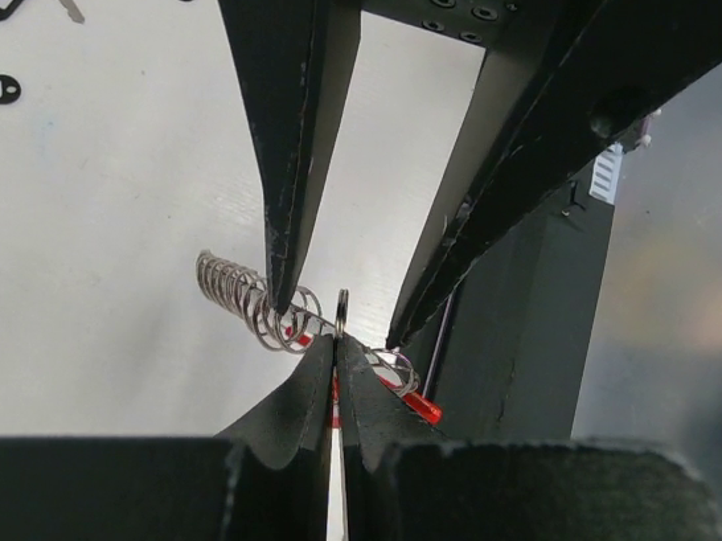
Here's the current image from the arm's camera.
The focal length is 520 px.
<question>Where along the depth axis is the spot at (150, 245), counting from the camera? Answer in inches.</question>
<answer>14.5</answer>
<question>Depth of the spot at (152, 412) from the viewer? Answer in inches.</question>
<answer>13.6</answer>
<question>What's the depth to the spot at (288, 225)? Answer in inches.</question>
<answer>4.7</answer>
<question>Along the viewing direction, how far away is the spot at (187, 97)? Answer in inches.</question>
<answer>15.7</answer>
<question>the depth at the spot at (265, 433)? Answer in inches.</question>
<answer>3.1</answer>
